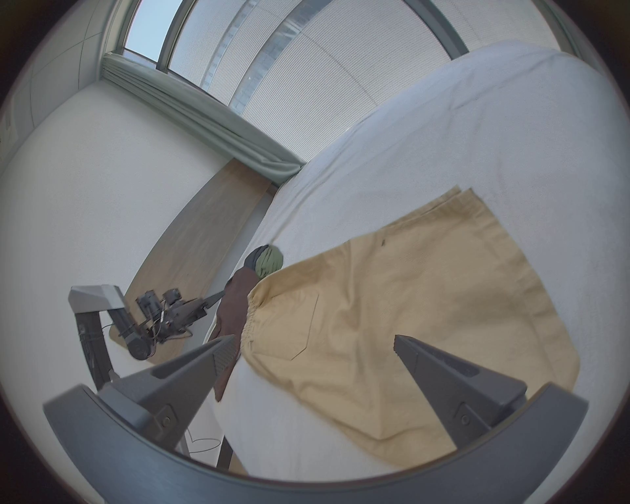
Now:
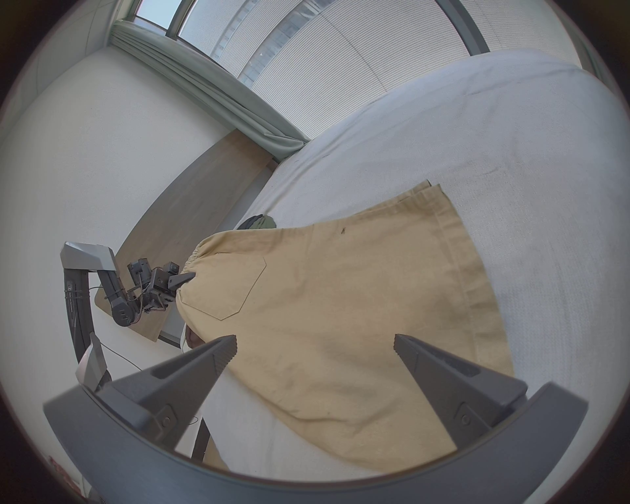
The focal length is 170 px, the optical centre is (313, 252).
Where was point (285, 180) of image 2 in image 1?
[286, 207]
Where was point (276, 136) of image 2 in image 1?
[273, 162]
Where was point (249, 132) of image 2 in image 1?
[246, 160]
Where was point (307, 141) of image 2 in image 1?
[303, 164]
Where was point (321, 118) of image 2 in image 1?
[314, 140]
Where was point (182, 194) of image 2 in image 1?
[188, 226]
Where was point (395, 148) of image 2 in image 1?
[389, 176]
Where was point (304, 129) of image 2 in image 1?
[299, 152]
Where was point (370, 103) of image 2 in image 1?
[359, 122]
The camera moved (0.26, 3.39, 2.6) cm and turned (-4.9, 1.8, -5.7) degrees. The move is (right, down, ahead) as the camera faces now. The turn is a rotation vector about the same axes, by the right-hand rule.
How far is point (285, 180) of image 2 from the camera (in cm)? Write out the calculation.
Same point in image 1: (286, 207)
Lens distortion: small
With the camera's turn undone = (286, 207) rotated by (4.9, -1.8, 5.7) degrees = (285, 188)
Parallax in y = 188 − 180 = 8 px, too small to triangulate
Depth ≈ 73.9 cm
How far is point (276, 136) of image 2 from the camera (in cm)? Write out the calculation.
Same point in image 1: (273, 162)
Lens distortion: too large to triangulate
Depth ≈ 104.5 cm
